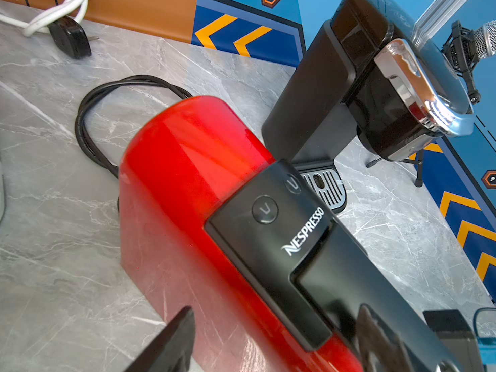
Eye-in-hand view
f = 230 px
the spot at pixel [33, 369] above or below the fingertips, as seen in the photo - Below.
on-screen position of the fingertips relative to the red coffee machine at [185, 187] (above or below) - Below.
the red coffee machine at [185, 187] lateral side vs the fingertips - Left.
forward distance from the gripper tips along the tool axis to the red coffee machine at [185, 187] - 3 centimeters.
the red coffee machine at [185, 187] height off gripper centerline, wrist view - Up 4 centimeters.
